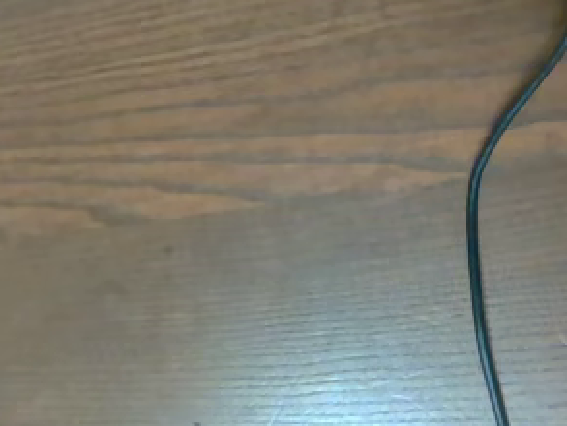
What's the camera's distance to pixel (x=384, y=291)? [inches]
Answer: 12.3 inches.
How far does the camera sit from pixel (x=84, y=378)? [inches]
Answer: 14.0 inches or so.
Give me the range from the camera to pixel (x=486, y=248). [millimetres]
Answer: Maybe 299 millimetres.
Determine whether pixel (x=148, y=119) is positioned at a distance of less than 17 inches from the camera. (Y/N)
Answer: Y.
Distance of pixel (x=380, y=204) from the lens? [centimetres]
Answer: Estimated at 31.2 centimetres.
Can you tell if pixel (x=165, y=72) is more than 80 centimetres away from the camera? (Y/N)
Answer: N.
